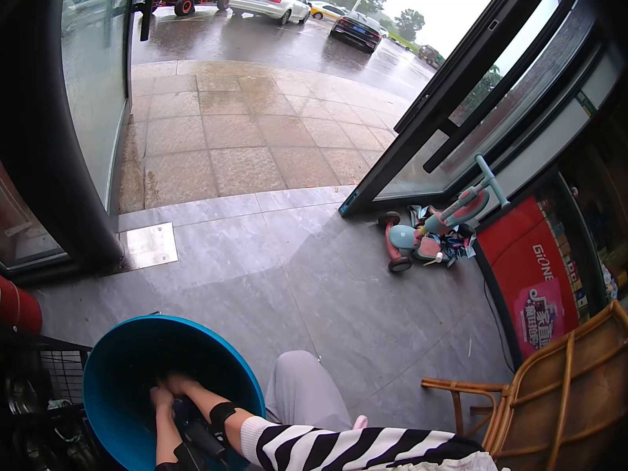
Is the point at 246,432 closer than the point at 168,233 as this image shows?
Yes

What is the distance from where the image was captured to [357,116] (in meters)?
1.759

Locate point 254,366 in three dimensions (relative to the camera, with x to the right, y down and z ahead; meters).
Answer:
(-0.176, 0.396, 0.638)

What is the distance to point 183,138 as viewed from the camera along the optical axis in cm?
96.0

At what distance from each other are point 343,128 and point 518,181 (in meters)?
1.386

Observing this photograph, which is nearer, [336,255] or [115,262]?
[115,262]

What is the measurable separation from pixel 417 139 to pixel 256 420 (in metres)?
0.839

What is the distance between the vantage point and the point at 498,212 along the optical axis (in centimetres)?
147.6

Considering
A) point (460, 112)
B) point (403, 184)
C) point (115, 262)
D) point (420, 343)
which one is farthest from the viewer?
point (403, 184)

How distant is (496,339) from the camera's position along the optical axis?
1.141 metres

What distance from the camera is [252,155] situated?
1.070m

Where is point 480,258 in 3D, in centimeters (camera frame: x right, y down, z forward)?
(114.7, 15.2, 135.9)

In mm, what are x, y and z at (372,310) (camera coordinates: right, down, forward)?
(229, 289, 884)

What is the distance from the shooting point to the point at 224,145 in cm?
103.4

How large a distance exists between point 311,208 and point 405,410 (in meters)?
0.939

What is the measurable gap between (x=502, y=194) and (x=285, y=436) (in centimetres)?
91.2

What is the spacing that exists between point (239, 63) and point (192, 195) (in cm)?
154.1

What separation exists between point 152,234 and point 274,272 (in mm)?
449

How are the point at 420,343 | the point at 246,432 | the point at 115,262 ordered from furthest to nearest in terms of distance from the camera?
1. the point at 420,343
2. the point at 115,262
3. the point at 246,432

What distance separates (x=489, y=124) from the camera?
57.10 inches

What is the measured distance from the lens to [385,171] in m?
0.842

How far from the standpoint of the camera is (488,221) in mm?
1515

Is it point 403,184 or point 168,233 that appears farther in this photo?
point 403,184
